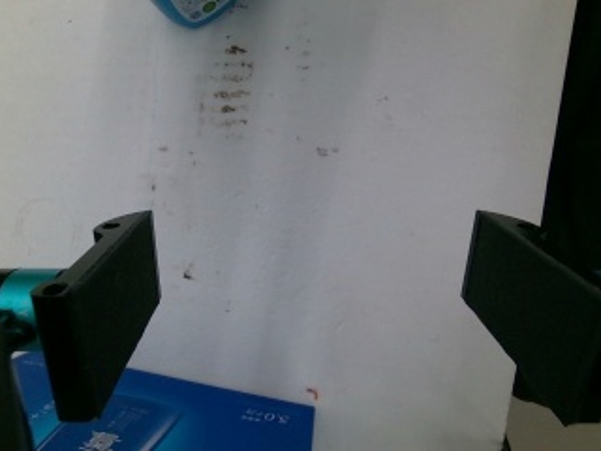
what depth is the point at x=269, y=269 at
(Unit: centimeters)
32.1 cm

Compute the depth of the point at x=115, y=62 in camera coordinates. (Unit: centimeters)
32.0 cm

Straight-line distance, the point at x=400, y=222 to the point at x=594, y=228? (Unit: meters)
0.147 m

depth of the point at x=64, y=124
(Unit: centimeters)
32.6 cm

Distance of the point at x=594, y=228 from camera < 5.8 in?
No

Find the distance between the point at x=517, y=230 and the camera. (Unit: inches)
3.6 in

